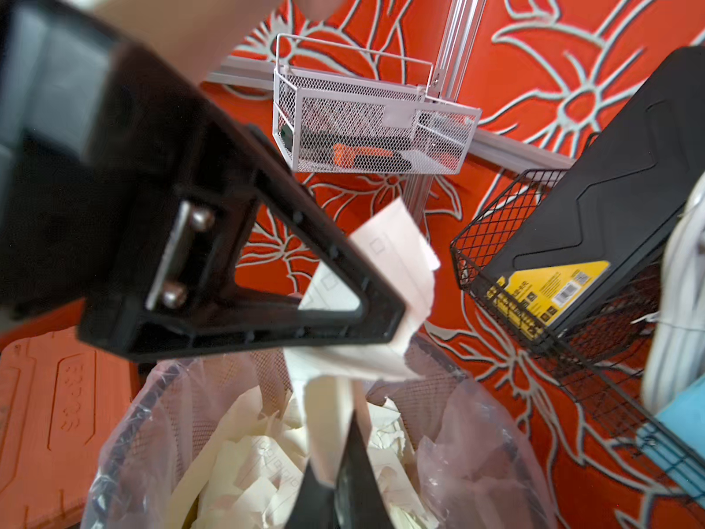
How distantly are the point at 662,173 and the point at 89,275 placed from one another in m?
0.34

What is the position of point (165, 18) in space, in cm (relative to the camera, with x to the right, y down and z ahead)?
(-4.6, -5.7, 7.0)

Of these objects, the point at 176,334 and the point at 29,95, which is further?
the point at 176,334

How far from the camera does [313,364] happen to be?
0.10m

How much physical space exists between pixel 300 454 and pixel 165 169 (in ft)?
0.77

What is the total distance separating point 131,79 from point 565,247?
1.001 feet

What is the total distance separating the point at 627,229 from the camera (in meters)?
0.23

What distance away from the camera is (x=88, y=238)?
59 mm

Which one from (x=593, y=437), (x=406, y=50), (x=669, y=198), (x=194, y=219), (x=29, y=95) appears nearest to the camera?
(x=29, y=95)

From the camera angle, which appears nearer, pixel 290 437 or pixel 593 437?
pixel 290 437

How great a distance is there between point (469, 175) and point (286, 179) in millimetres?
487

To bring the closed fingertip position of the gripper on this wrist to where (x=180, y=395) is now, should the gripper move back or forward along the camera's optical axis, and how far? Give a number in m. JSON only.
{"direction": "forward", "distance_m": 0.093}

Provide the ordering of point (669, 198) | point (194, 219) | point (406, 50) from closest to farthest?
1. point (194, 219)
2. point (669, 198)
3. point (406, 50)

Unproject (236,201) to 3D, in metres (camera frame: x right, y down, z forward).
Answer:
(-0.032, -0.016, 0.079)

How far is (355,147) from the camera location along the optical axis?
0.36 meters

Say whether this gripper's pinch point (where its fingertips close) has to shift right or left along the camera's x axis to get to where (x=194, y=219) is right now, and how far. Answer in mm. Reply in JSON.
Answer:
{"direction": "left", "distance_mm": 35}

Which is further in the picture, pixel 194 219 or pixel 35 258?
pixel 194 219

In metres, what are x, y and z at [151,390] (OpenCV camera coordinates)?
(-0.121, 0.071, 0.174)

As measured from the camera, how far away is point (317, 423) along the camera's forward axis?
85 millimetres

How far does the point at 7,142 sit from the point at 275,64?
429mm

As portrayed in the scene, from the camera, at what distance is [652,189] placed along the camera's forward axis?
0.23 metres

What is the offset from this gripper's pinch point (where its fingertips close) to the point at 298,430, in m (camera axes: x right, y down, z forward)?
(-0.043, 0.084, 0.161)

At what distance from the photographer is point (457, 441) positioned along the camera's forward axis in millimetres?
215

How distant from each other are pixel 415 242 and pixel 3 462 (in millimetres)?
485

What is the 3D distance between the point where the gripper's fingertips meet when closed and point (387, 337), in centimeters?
3.0

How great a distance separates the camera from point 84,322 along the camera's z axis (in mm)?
71

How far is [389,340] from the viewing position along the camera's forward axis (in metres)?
0.10
